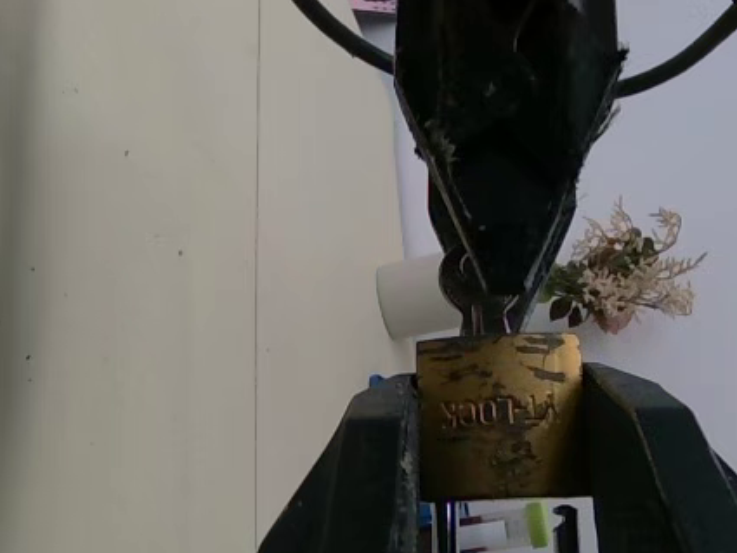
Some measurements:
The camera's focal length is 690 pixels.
The brass padlock @ (498,416) sits 94 millimetres from the camera.
Point (224,481) sits 310 millimetres from the camera.
From where the picture was taken, point (292,383) is about 407 millimetres away.
The Euclidean distance from the brass padlock @ (498,416) to point (422,77) measures 48 millimetres.
The camera is separated from point (422,77) by 94 millimetres.
The estimated depth of point (97,314) from the camera is 253 millimetres.
Measured from the camera, point (158,539) sits behind point (528,201) by 158 millimetres.
Point (380,357) is at a depth of 619 millimetres.
